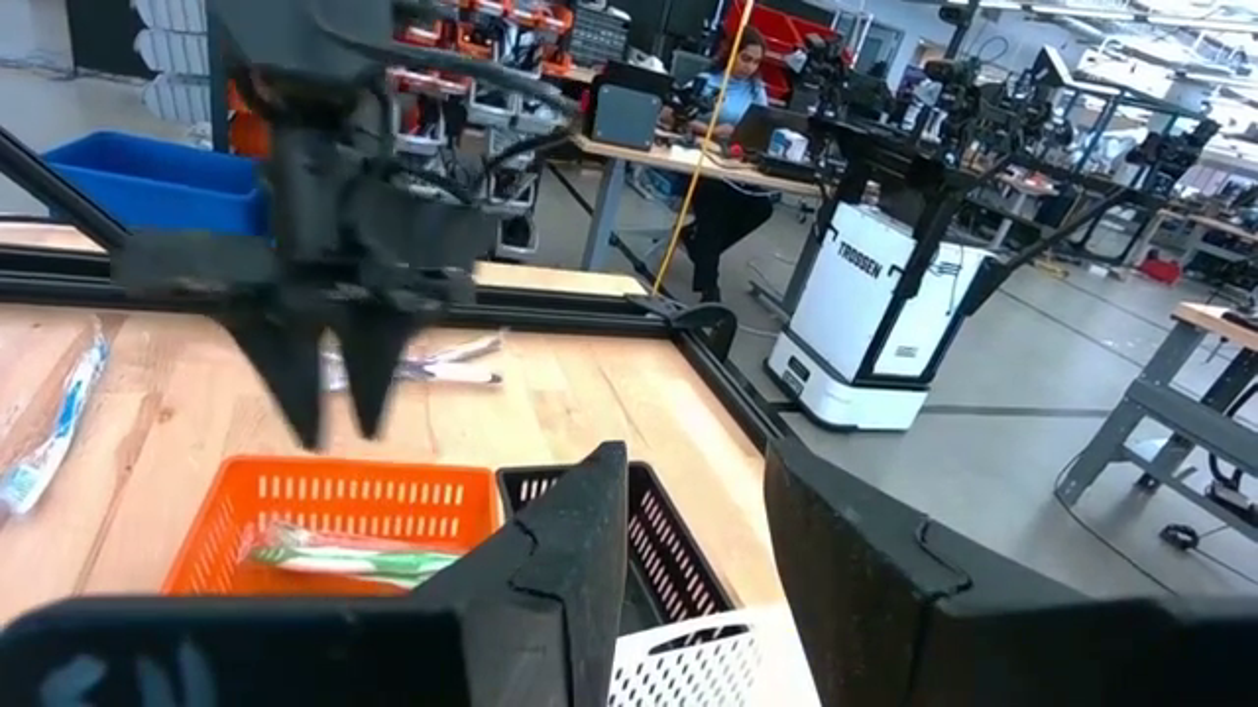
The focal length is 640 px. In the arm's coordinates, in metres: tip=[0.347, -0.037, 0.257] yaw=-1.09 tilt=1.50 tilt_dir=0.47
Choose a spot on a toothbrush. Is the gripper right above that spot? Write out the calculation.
Toothbrush: at (346, 556)
Going straight down, the gripper lands: below the picture
Offset right in the picture ≈ -0.121 m
Offset up in the picture ≈ 0.172 m
Picture right, in the arm's axes = (cos(yaw), sin(yaw)) = (cos(-1.09), sin(-1.09)) = (0.462, -0.887)
Picture up, in the arm's axes = (-sin(yaw), cos(yaw)) = (0.887, 0.462)
Move = offset right * picture right + offset up * picture up = -0.121 * (0.462, -0.887) + 0.172 * (0.887, 0.462) = (0.097, 0.187) m
Target = tip + move = (0.347, -0.037) + (0.097, 0.187) = (0.444, 0.150) m
Distance to move = sqrt(0.097^2 + 0.187^2) = 0.211 m
Lined up (within 0.02 m)? 0.211 >= 0.02, so no
